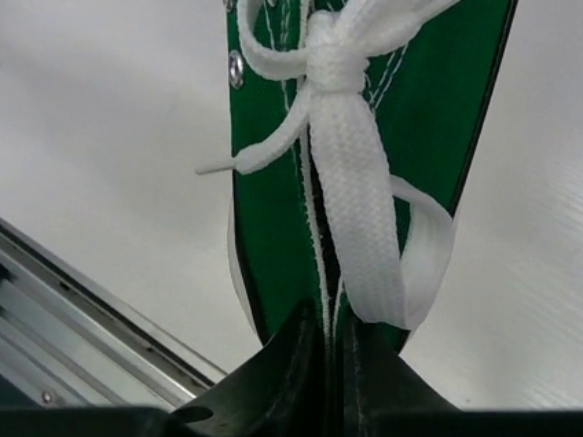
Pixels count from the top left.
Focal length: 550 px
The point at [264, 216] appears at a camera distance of 14.1 centimeters.
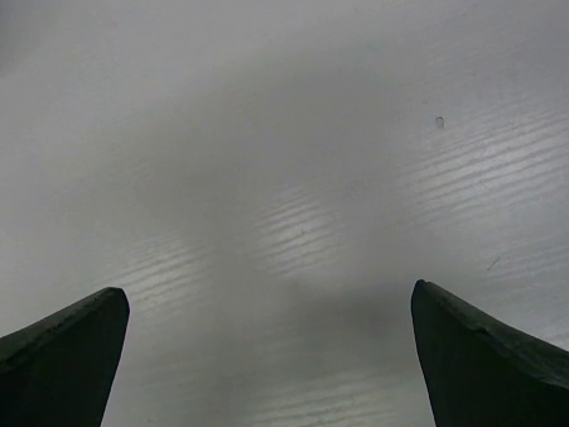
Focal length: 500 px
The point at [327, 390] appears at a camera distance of 22.8 centimeters.
